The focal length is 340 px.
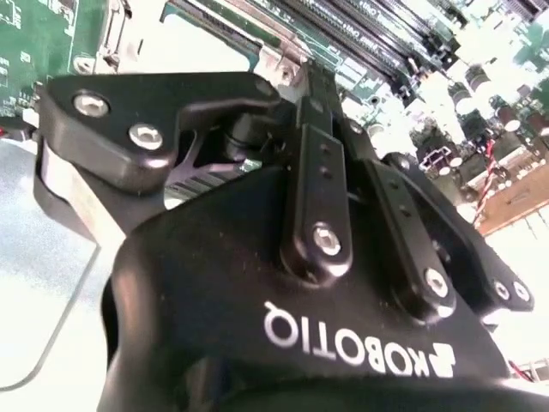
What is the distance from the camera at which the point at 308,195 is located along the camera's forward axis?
0.239 feet

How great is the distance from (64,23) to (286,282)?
0.16 metres

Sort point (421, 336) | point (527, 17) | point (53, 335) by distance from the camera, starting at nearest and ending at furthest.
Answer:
point (421, 336) → point (527, 17) → point (53, 335)

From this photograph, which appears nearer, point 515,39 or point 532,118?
point 515,39

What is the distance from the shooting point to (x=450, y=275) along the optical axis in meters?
0.09

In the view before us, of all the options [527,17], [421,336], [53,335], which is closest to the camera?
[421,336]

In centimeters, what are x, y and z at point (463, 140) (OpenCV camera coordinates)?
(9.9, -3.4, 17.7)

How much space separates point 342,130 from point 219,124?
1.57 inches

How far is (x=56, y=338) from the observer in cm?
15.1

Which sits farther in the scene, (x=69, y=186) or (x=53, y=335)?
(x=53, y=335)

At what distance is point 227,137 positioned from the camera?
10.5 cm

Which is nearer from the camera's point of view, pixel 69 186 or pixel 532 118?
pixel 69 186

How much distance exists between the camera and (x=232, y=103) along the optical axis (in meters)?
0.10

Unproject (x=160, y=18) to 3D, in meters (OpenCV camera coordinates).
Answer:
(-0.046, -0.075, 0.136)

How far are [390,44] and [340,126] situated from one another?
2.25 inches

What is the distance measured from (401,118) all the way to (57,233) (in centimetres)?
18.6

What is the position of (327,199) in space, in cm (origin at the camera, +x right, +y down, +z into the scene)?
(1.2, -0.1, 7.4)

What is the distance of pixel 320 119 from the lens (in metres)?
0.11

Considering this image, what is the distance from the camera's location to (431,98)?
162mm

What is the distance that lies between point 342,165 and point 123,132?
0.05 m

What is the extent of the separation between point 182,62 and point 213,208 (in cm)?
10.7

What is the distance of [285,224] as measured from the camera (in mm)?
68

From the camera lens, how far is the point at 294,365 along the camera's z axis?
51 millimetres
